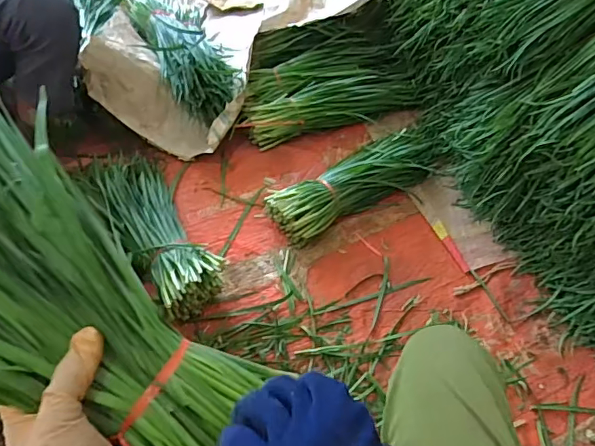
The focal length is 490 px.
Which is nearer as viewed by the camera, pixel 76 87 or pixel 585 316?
pixel 585 316

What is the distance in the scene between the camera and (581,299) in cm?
92.7

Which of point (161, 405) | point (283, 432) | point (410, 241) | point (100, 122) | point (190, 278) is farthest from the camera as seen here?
point (100, 122)

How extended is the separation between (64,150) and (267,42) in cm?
57.9

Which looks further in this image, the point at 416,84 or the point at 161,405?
the point at 416,84

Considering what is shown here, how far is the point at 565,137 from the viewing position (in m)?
0.879

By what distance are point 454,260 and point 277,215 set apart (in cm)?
38.1

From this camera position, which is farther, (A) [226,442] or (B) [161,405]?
(B) [161,405]

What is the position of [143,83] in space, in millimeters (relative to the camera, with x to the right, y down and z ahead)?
(-352, -322, 1146)

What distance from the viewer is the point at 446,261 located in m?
1.022

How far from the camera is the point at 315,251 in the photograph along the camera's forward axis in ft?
3.440

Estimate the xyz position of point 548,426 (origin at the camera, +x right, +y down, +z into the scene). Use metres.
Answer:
(0.432, 0.351, 0.839)

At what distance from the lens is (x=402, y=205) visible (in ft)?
3.593

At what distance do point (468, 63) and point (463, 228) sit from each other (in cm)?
37.6

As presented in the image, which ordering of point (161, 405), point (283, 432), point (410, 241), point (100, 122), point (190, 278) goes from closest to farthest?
point (283, 432) → point (161, 405) → point (190, 278) → point (410, 241) → point (100, 122)

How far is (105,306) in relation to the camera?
0.330m

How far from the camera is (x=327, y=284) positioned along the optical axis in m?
1.002

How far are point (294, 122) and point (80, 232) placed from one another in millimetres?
884

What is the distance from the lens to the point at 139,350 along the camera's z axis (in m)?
0.331

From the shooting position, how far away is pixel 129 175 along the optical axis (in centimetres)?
110.7

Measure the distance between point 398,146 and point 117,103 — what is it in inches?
25.43

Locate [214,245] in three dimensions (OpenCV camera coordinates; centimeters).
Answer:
(-17.6, 4.8, 105.5)

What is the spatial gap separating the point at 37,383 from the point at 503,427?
0.424 meters
